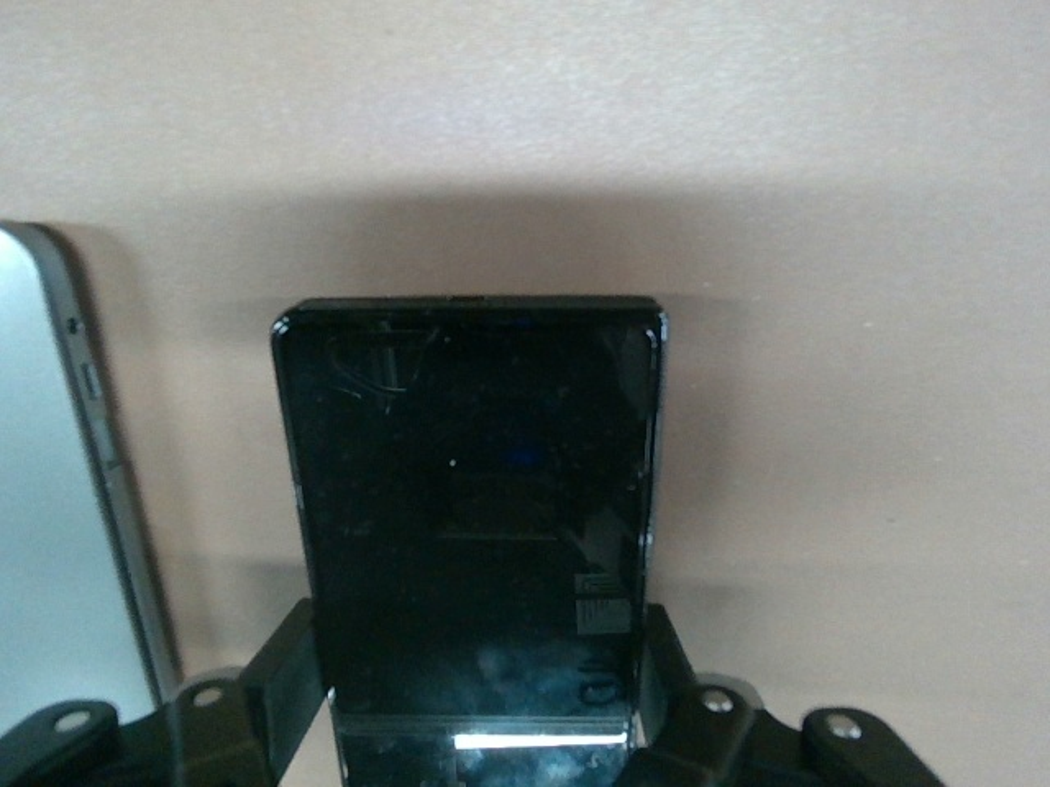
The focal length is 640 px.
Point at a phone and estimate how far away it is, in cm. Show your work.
Pixel: (471, 435)
Endpoints: (304, 541), (650, 541)
Span in the image = 650 - 304 = 346 px
Physical span ≈ 7.0 cm
Distance from the camera = focal length · physical span / span in the image = 640 · 7.0 / 346 = 12.9 cm
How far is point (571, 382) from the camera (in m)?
0.116
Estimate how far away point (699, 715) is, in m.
0.105
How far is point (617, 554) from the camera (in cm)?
12.7
